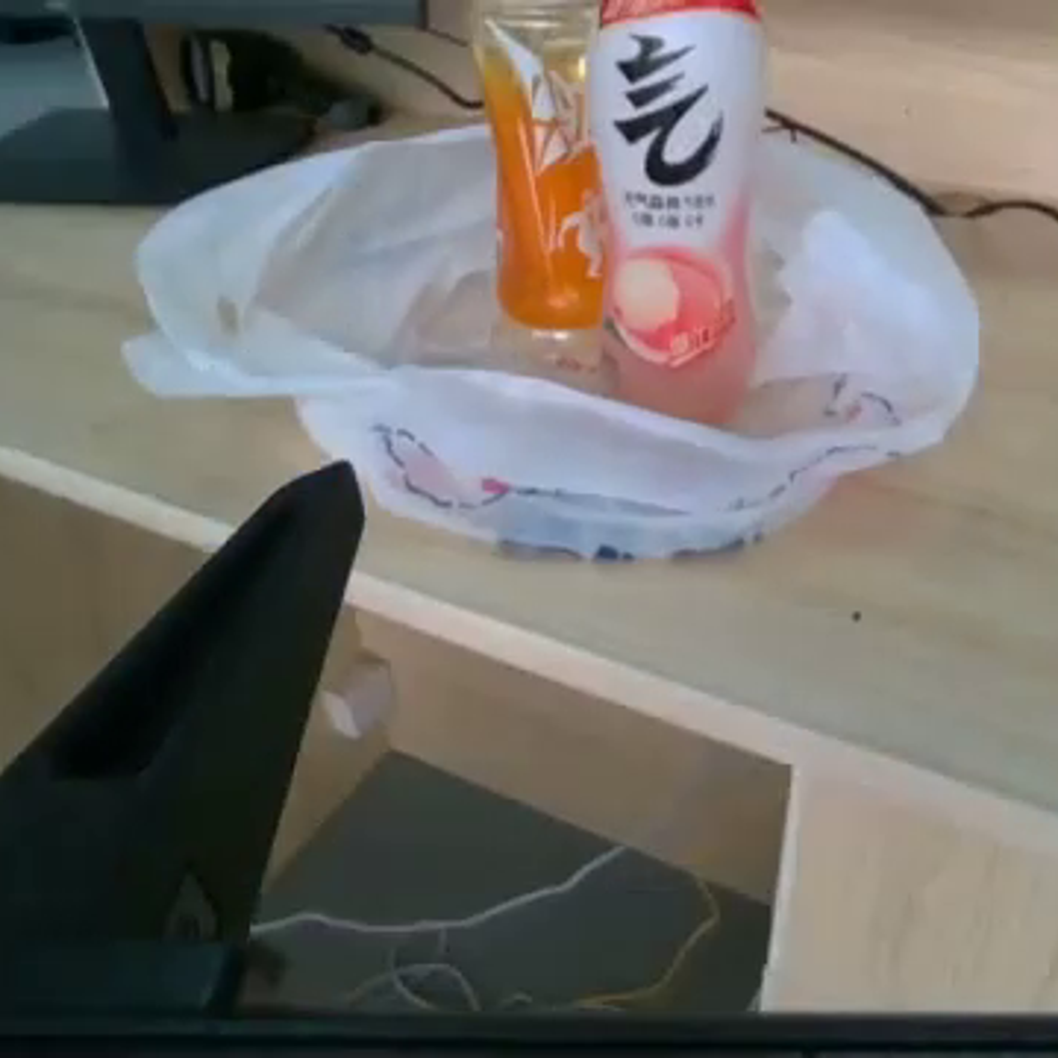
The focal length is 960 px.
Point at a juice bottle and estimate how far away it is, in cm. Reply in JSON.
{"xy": [677, 60], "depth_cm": 31.1}
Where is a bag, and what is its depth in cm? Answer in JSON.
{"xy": [315, 280], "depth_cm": 44.1}
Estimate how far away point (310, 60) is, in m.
0.810
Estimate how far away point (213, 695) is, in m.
0.083
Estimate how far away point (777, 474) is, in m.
0.342
